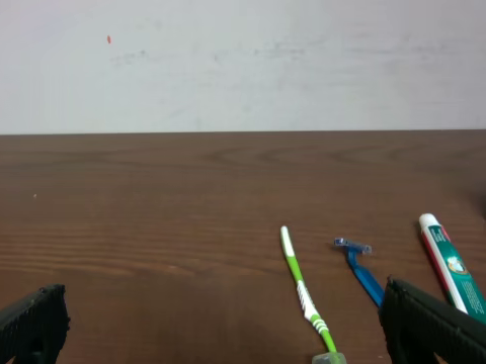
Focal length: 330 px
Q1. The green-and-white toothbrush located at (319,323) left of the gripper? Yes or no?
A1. no

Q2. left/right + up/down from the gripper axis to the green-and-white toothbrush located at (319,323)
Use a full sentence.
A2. The alignment correction needed for the green-and-white toothbrush located at (319,323) in the gripper frame is 8.2 centimeters right and 14.3 centimeters down.

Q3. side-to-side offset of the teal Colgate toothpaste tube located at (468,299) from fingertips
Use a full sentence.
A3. The left/right gap between the gripper fingers and the teal Colgate toothpaste tube located at (468,299) measures 20.9 centimeters right.

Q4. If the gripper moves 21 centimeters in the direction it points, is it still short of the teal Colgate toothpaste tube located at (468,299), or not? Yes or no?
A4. no

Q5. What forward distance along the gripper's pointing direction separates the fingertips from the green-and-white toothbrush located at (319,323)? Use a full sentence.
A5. The fingertips would come level with the green-and-white toothbrush located at (319,323) after a forward move of 11.4 centimeters.

